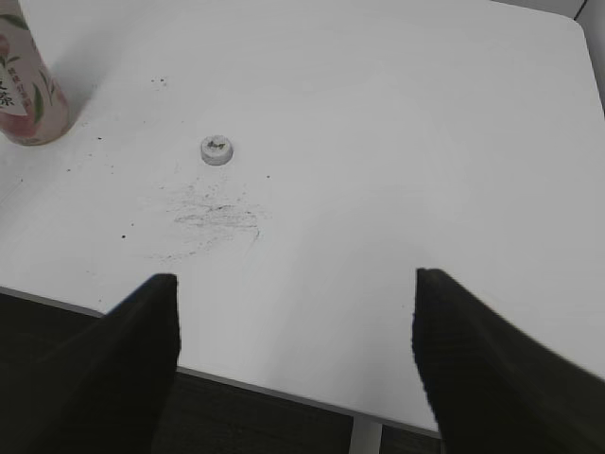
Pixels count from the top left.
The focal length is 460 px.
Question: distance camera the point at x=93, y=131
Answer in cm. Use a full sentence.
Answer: In camera coordinates, the point at x=93, y=131 has a depth of 45.7 cm.

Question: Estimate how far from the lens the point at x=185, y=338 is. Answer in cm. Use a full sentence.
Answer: The point at x=185, y=338 has a depth from the camera of 35.0 cm.

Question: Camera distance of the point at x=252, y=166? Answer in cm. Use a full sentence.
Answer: Along the camera's viewing axis, the point at x=252, y=166 is 45.1 cm out.

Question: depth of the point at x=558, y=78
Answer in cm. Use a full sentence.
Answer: The camera is separated from the point at x=558, y=78 by 57.4 cm.

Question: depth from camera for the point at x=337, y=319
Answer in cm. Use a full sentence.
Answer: The photo places the point at x=337, y=319 at a depth of 36.9 cm.

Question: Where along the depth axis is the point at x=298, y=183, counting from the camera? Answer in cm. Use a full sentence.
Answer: Looking through the camera, the point at x=298, y=183 is about 44.4 cm away.

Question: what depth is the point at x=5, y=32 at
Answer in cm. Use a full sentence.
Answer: The point at x=5, y=32 has a depth from the camera of 34.7 cm.

